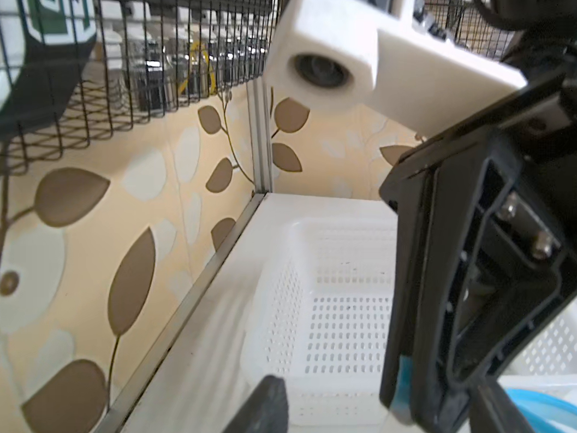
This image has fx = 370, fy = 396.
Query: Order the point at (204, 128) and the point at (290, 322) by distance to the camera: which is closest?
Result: the point at (290, 322)
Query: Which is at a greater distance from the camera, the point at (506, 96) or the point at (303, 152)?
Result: the point at (303, 152)
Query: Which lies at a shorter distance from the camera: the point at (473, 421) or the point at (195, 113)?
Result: the point at (473, 421)
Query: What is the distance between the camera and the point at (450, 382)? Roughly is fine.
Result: roughly 11 centimetres
